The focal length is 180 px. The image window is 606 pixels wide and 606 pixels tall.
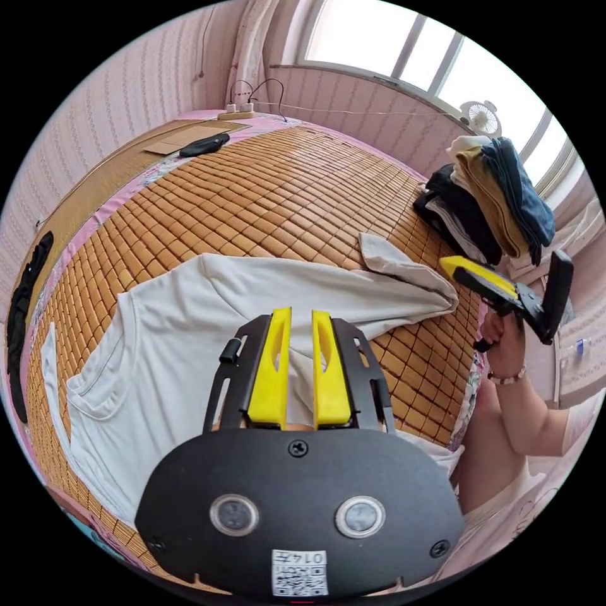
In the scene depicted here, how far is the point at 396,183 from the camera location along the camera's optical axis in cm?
40.2

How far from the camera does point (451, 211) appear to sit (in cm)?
28.4

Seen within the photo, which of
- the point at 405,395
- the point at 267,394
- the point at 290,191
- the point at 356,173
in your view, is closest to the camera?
the point at 267,394

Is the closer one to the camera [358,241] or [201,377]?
[201,377]

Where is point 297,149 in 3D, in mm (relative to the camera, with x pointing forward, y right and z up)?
(385, -23, 456)

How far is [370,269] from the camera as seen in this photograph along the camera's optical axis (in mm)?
251

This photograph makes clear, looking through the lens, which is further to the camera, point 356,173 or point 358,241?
point 356,173

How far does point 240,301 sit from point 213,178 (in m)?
0.30

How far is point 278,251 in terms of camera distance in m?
0.24

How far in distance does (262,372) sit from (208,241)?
0.23 metres

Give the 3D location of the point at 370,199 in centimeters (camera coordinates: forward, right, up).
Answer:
(33.2, 14.3, 24.2)

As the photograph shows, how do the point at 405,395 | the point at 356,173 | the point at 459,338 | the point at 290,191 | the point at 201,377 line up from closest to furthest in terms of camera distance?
the point at 201,377 < the point at 405,395 < the point at 459,338 < the point at 290,191 < the point at 356,173

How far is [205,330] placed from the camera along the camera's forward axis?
17.5 centimetres

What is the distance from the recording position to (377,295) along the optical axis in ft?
0.78

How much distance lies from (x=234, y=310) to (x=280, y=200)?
21.8 centimetres

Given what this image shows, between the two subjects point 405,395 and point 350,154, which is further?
point 350,154

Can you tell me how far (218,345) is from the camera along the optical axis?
0.17 m

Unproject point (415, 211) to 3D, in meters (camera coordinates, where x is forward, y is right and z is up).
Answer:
(0.352, 0.273, 0.244)

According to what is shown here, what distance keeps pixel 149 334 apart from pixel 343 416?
0.723ft

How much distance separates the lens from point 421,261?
28.5cm

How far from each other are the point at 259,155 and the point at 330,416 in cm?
53.3

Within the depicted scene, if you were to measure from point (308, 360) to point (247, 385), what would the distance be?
0.12 meters

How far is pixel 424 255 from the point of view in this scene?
0.29 m
